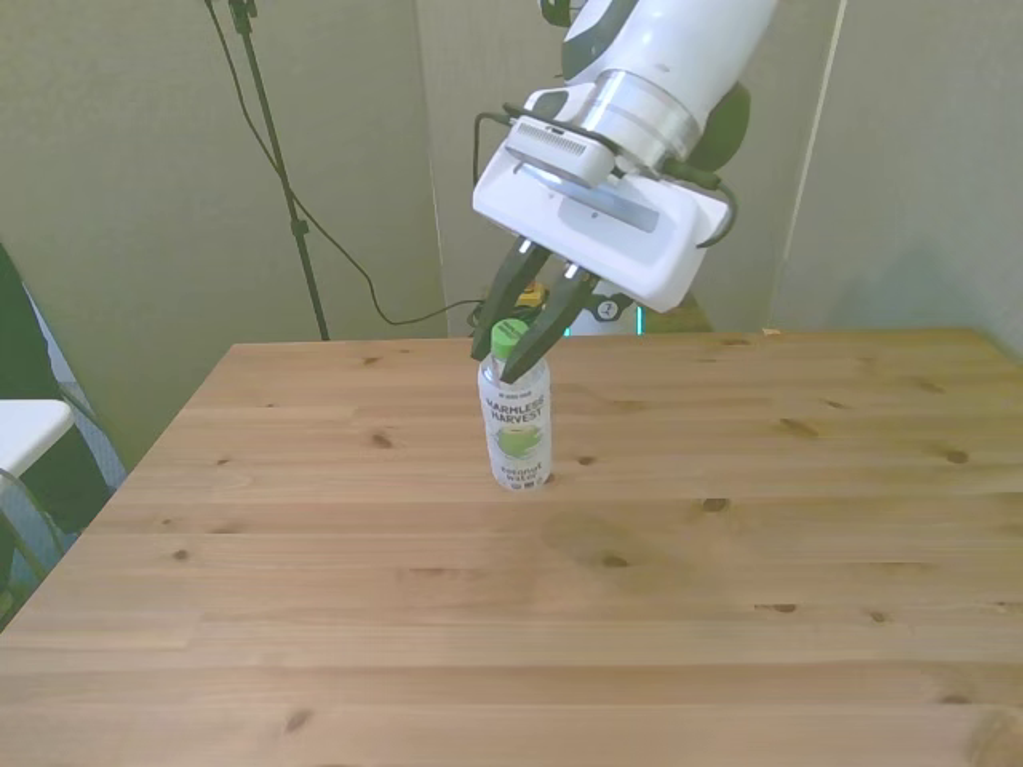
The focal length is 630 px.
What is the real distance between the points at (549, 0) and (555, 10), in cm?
1.4
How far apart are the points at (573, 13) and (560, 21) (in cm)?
2.4
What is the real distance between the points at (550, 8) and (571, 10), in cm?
2.8
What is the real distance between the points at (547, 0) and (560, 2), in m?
0.019
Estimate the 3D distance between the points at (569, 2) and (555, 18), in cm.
3.4
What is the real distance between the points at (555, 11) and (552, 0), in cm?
1.5
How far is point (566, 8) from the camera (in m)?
0.808
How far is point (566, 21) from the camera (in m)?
0.830
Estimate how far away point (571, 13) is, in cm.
81.4
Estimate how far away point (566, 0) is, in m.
0.797
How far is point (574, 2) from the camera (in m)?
0.801
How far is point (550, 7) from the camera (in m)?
0.813
